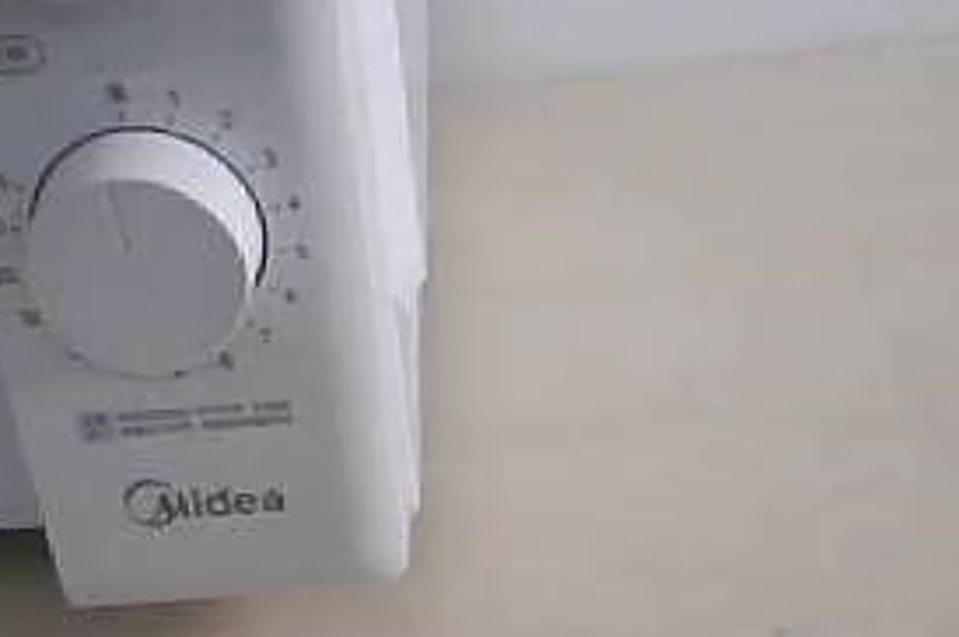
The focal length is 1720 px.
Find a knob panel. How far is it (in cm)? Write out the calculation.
Pixel: (145, 246)
Opposite edges: (30, 221), (256, 285)
Span in the image = √((256 − 30)² + (285 − 221)²) = 235 px
Real span ≈ 4.4 cm
Distance = focal length × real span ÷ span in the image = 1720 × 4.4 ÷ 235 = 32.2 cm
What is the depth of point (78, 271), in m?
0.334
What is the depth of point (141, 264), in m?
0.332
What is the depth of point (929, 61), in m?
0.650
